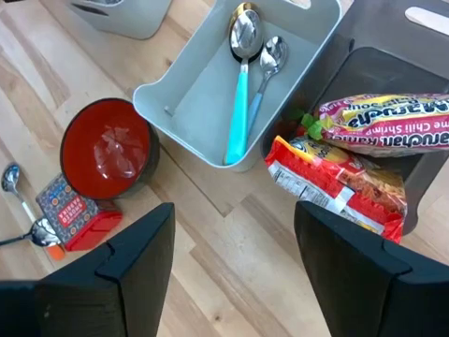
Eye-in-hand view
Q: in the gripper's own frame, how should the end effector translate to align with the noodle packets at (401, 118)?
13.4 cm to the right, 0.9 cm up
Q: in the gripper's own frame, how should the end effector translate to align with the grey bin at (448, 51)?
22.3 cm to the right, 5.7 cm up
Please report the distance between the lens and the noodle packets at (401, 118).
23.2 cm
